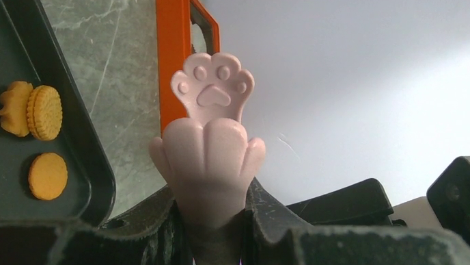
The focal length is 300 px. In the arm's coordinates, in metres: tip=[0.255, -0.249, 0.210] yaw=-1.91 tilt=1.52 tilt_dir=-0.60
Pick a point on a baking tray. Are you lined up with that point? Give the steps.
Baking tray: pixel (1, 50)
Where the gripper would land if lowered straight down: left of the image
Gap right in the image ≈ 0.010 m
Gap up in the image ≈ 0.114 m
Image right, in the arm's axes = (cos(yaw), sin(yaw)) = (cos(-1.91), sin(-1.91)) = (-0.333, -0.943)
Image up, in the arm's axes = (-sin(yaw), cos(yaw)) = (0.943, -0.333)
Move = gap right · image right + gap up · image up = 0.010 · (-0.333, -0.943) + 0.114 · (0.943, -0.333) = (0.104, -0.047) m
Goal = tip + move = (0.255, -0.249) + (0.104, -0.047) = (0.359, -0.296) m
Length of the move = √(0.104² + (-0.047)²) = 0.114 m
Lined up (within 0.02 m)? 0.114 ≥ 0.02, so no
